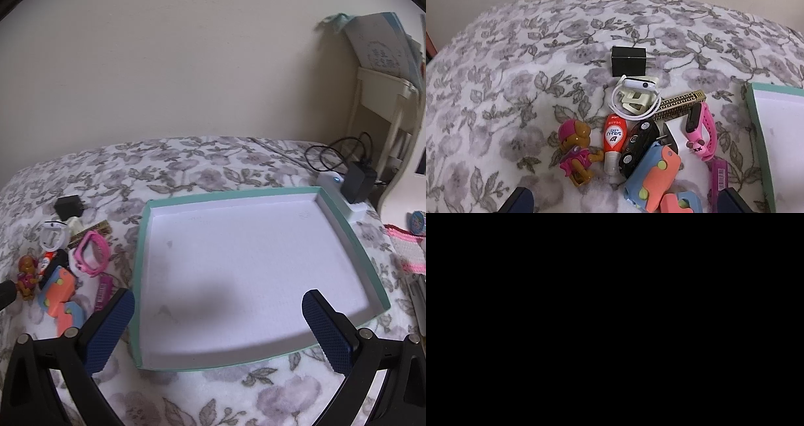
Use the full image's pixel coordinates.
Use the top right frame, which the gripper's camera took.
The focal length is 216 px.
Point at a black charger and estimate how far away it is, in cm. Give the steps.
Position in the image: (628, 60)
Edge pixels: (611, 61), (646, 61)
Apparent size = 646 - 611 = 35 px
True size ≈ 5.1 cm
Distance = focal length * true size / apparent size = 216 * 5.1 / 35 = 31.5 cm
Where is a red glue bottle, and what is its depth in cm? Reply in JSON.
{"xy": [614, 141], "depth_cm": 24.5}
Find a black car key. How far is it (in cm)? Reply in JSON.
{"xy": [638, 147], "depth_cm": 22.7}
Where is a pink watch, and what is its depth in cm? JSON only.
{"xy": [701, 130], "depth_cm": 22.0}
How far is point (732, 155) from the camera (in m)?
0.242
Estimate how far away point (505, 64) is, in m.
0.378
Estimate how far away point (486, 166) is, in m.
0.255
